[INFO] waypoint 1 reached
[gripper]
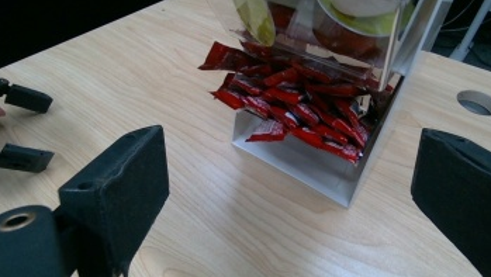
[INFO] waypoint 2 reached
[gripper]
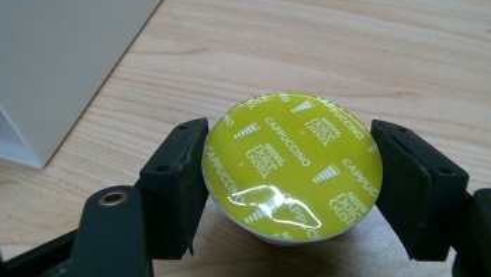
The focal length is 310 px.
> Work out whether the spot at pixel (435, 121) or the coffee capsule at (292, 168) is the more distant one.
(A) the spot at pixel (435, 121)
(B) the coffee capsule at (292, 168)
A
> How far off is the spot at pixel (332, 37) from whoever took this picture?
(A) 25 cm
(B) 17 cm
B
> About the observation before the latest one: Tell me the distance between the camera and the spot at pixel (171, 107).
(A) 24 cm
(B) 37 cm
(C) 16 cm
B
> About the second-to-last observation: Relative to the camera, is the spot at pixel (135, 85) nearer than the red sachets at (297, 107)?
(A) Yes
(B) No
B
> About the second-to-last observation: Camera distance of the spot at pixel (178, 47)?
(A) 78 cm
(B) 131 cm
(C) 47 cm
C
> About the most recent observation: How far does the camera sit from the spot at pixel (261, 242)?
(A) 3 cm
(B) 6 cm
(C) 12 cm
C
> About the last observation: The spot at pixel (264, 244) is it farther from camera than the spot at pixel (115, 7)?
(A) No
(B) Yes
A
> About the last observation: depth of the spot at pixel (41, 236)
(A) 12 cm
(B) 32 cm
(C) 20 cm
A
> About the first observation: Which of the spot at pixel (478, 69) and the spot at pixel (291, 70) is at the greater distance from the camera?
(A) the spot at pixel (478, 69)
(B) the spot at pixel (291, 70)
A
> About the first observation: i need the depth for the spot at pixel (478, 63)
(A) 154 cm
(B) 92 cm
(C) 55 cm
A
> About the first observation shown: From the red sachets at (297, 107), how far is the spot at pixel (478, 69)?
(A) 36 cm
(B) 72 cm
A
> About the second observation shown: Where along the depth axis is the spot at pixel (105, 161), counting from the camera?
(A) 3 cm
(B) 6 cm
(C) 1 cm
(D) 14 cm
D
